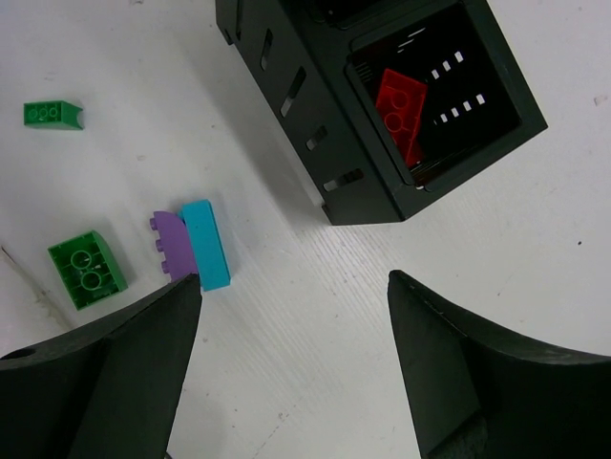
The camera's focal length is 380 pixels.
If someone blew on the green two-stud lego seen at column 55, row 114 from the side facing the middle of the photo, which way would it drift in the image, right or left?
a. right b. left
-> b. left
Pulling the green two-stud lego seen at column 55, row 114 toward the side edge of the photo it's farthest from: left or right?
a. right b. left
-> a. right
